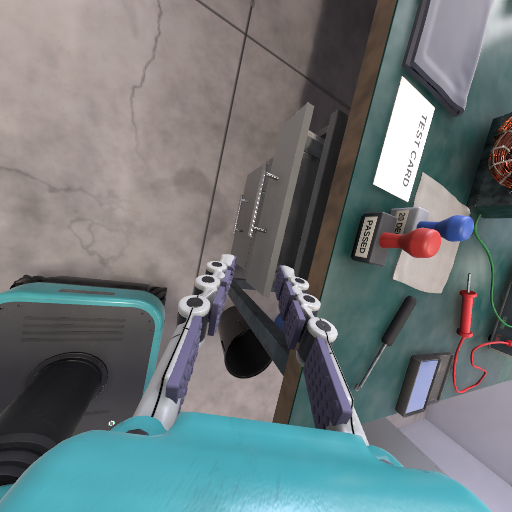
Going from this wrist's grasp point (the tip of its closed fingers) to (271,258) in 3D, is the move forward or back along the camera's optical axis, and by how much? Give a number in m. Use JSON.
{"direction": "forward", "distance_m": 0.255}

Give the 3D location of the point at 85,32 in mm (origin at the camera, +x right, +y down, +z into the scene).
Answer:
(-591, -775, 638)

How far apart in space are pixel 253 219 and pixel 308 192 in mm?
194

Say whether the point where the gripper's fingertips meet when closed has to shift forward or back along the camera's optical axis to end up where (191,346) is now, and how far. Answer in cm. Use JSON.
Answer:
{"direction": "back", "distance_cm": 8.1}

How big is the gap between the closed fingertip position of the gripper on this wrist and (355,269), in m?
0.161

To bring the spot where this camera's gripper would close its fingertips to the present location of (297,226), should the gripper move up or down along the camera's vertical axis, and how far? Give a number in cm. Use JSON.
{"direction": "up", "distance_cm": 10.3}

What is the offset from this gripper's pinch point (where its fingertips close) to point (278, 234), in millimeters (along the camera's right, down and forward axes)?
(49, -68, 251)

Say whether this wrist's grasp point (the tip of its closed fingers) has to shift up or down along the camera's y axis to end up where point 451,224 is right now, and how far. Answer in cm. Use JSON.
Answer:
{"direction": "up", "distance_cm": 5.2}

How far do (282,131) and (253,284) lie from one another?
39.3 centimetres

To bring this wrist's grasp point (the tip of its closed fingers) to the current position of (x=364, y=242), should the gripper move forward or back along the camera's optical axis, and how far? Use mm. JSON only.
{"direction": "forward", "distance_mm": 69}

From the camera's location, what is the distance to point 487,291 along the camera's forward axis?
0.415m

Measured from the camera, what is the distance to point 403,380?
1.099 ft

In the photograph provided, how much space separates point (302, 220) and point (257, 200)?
15.9 cm

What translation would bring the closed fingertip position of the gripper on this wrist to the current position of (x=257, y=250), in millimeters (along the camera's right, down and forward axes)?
(4, -35, 329)

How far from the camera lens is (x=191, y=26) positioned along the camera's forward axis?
74.7cm

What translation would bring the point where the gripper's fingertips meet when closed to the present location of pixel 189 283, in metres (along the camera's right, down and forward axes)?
(-0.327, 0.114, 0.757)

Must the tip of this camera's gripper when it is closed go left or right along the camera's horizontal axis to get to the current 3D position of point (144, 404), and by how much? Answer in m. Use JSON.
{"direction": "left", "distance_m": 0.032}

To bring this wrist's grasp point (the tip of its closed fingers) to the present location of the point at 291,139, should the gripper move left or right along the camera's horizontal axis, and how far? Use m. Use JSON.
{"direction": "right", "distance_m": 0.080}

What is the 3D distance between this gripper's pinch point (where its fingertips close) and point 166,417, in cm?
10.2

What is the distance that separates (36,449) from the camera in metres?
0.368
